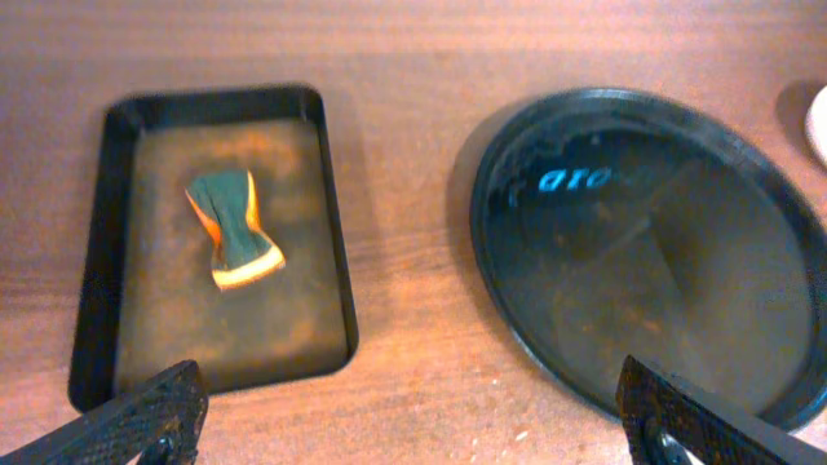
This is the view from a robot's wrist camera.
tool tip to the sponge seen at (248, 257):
0.257 meters
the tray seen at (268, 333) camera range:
0.327 meters
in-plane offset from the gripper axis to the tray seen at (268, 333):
0.114 meters left and 0.142 meters down
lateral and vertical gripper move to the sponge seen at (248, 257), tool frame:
0.126 meters left and 0.085 meters down
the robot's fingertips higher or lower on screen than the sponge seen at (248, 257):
lower
